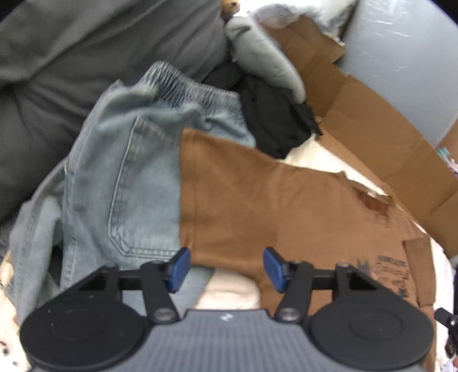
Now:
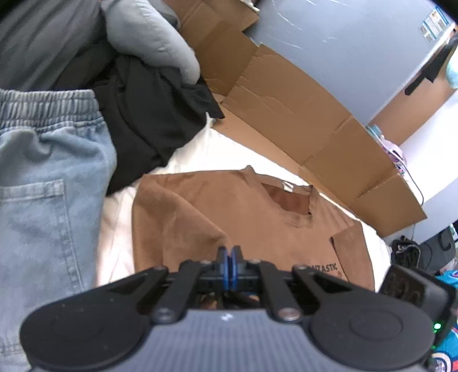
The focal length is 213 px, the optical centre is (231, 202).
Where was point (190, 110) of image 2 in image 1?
[301, 122]
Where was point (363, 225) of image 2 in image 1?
[432, 240]
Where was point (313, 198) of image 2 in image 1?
[390, 206]
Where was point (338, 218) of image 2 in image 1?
[410, 228]
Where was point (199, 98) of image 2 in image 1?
[307, 114]
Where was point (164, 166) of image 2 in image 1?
[283, 158]
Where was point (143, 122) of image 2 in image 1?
[270, 124]
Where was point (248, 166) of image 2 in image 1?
[342, 171]
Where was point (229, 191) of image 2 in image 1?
[327, 186]
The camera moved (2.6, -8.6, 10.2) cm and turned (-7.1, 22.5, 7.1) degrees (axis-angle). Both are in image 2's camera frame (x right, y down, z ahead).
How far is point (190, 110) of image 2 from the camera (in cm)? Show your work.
Same point in image 1: (301, 122)
Lens distortion: too large to triangulate
Depth ≈ 31.6 cm
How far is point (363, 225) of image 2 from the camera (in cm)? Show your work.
Same point in image 1: (432, 240)
Lens distortion: too large to triangulate
Depth ≈ 57.9 cm
